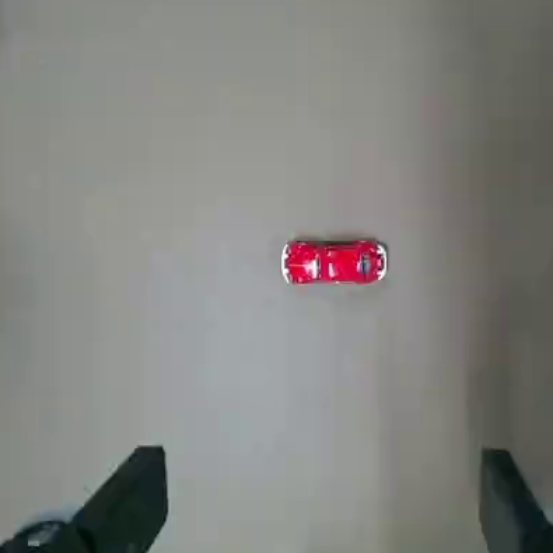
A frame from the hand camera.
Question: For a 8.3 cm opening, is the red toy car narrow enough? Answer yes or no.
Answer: Yes.

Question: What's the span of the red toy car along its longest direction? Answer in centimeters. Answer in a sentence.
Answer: At its longest, the red toy car measures roughly 11.8 cm.

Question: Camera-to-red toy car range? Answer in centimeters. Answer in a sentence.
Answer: The distance from the camera to the red toy car is 60.1 cm.

